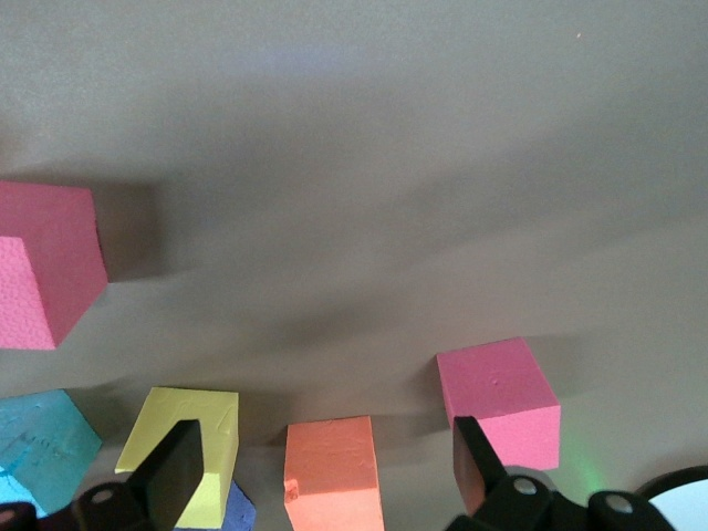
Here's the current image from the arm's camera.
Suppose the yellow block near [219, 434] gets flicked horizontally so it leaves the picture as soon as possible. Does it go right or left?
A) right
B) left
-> B
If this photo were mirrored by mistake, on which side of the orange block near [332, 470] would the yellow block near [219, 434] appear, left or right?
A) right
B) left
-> A
